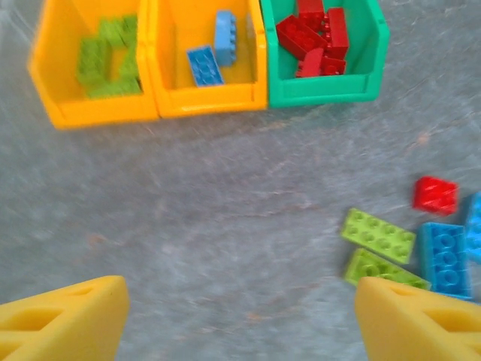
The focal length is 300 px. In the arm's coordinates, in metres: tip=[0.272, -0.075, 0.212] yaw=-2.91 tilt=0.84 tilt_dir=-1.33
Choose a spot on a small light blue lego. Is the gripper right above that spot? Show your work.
Small light blue lego: at (226, 30)
Spot straight below the gripper: (246, 298)
Offset right in the image ≈ -0.020 m
Offset up in the image ≈ 0.304 m
Image right, in the arm's axes = (cos(yaw), sin(yaw)) = (cos(-2.91), sin(-2.91)) = (-0.973, -0.230)
Image up, in the arm's axes = (-sin(yaw), cos(yaw)) = (0.230, -0.973)
Move = offset right · image right + offset up · image up = -0.020 · (-0.973, -0.230) + 0.304 · (0.230, -0.973) = (0.089, -0.291) m
New position = tip + move = (0.272, -0.075) + (0.089, -0.291) = (0.361, -0.366) m
Length of the move = √(0.089² + (-0.291)²) = 0.304 m
Lined up (within 0.02 m)? 0.304 ≥ 0.02, so no
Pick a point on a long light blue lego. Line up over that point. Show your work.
Long light blue lego: at (441, 241)
Spot straight below the gripper: (246, 298)
Offset right in the image ≈ 0.184 m
Offset up in the image ≈ 0.049 m
Image right, in the arm's axes = (cos(yaw), sin(yaw)) = (cos(-2.91), sin(-2.91)) = (-0.973, -0.230)
Image up, in the arm's axes = (-sin(yaw), cos(yaw)) = (0.230, -0.973)
Move = offset right · image right + offset up · image up = 0.184 · (-0.973, -0.230) + 0.049 · (0.230, -0.973) = (-0.168, -0.090) m
New position = tip + move = (0.272, -0.075) + (-0.168, -0.090) = (0.104, -0.165) m
Length of the move = √((-0.168)² + (-0.090)²) = 0.191 m
Already lined up (within 0.02 m)? 0.191 ≥ 0.02, so no
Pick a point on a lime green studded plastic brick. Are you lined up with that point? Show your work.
Lime green studded plastic brick: at (364, 229)
Spot straight below the gripper: (246, 298)
Offset right in the image ≈ 0.118 m
Offset up in the image ≈ 0.063 m
Image right, in the arm's axes = (cos(yaw), sin(yaw)) = (cos(-2.91), sin(-2.91)) = (-0.973, -0.230)
Image up, in the arm's axes = (-sin(yaw), cos(yaw)) = (0.230, -0.973)
Move = offset right · image right + offset up · image up = 0.118 · (-0.973, -0.230) + 0.063 · (0.230, -0.973) = (-0.100, -0.088) m
New position = tip + move = (0.272, -0.075) + (-0.100, -0.088) = (0.172, -0.163) m
Length of the move = √((-0.100)² + (-0.088)²) = 0.133 m
Lined up (within 0.02 m)? 0.133 ≥ 0.02, so no
